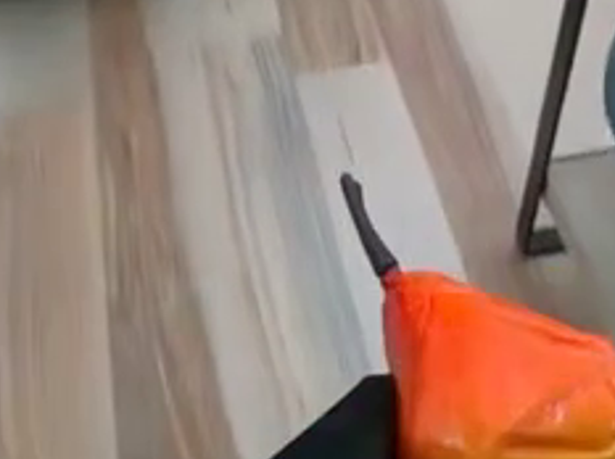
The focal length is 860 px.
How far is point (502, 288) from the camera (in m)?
0.324
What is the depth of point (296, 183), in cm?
34.9
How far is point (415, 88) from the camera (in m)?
0.383
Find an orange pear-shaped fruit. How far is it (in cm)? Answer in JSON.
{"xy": [523, 404], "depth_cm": 8.5}
